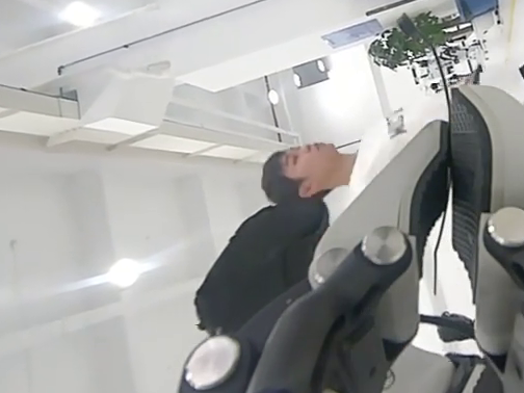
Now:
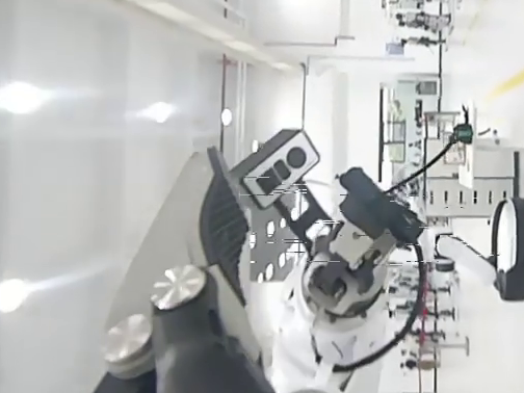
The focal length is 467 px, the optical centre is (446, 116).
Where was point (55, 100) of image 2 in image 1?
[153, 264]
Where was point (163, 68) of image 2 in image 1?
[238, 205]
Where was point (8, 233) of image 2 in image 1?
out of view
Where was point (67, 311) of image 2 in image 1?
out of view
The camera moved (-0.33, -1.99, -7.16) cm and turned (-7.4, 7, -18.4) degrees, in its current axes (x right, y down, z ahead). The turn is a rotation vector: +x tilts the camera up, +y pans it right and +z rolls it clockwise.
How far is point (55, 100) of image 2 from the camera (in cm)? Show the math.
Match in image 1: (153, 264)
Lens distortion: small
With the camera's turn undone = (153, 264) rotated by (7.4, -7, 18.4) degrees = (49, 96)
Parallax in x = 49 - 55 = -6 px, too small to triangulate
Depth by eye ≈ 521.7 cm
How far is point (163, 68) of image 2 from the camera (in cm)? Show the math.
Match in image 1: (238, 205)
Lens distortion: small
With the camera's turn undone = (238, 205) rotated by (7.4, -7, 18.4) degrees = (159, 65)
Parallax in x = 159 - 163 = -4 px, too small to triangulate
Depth by eye ≈ 694.9 cm
